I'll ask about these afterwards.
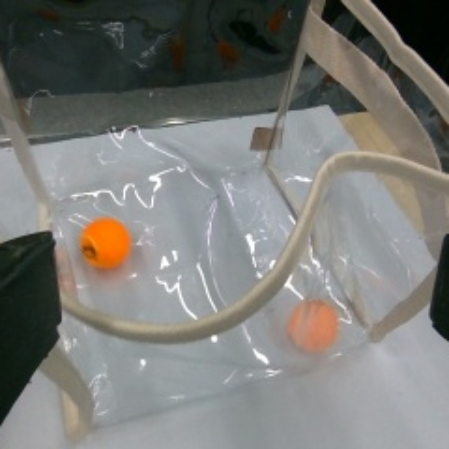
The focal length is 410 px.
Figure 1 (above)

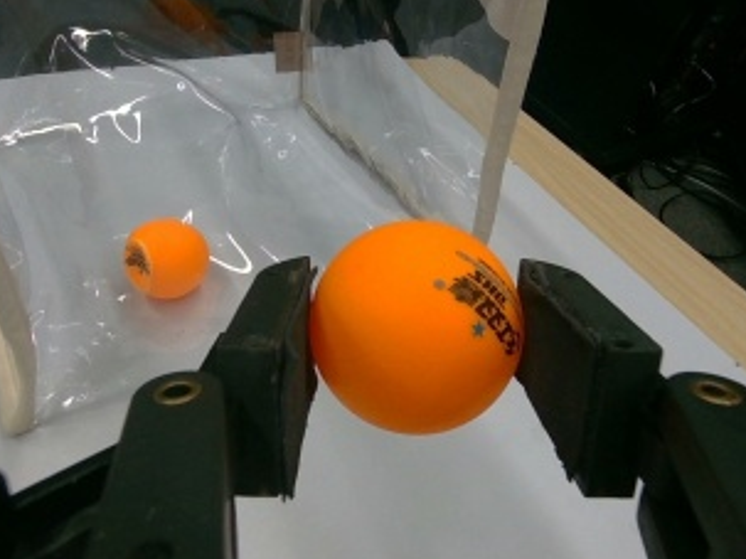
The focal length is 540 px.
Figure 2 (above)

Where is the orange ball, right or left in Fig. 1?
Left.

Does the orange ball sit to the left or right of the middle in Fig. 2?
Left.

